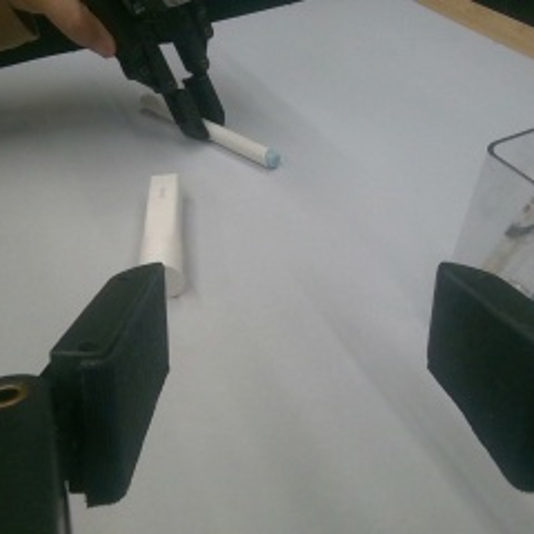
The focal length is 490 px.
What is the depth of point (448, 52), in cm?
46.4
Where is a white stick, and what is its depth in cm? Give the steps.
Location: (161, 241)
Opposite edges: (144, 237), (182, 235)
Size in the image = √((182 − 144)² + (237 − 235)²) = 38 px
Real size ≈ 2.1 cm
Depth = focal length × real size / size in the image = 490 × 2.1 / 38 = 27.1 cm
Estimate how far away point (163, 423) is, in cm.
21.6
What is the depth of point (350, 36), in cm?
49.7
